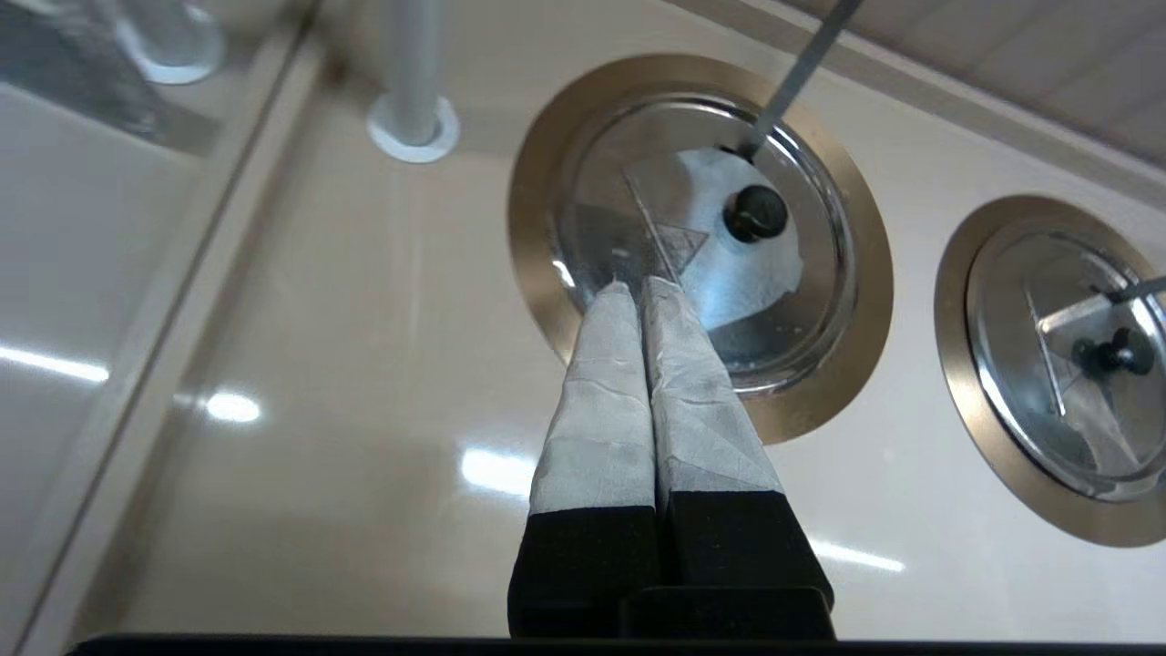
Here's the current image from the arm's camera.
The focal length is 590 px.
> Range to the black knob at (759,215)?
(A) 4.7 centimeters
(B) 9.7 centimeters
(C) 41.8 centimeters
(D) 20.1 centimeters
C
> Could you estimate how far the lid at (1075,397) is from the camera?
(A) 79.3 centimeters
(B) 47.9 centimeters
B
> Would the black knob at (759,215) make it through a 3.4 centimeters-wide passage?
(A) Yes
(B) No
B
